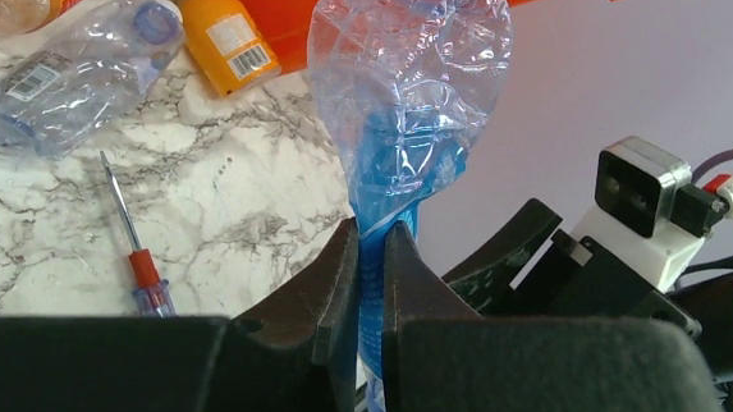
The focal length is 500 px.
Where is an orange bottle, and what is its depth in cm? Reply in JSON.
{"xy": [228, 46], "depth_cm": 43.3}
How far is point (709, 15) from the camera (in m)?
0.693
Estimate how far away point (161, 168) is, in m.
0.398
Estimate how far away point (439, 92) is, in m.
0.134
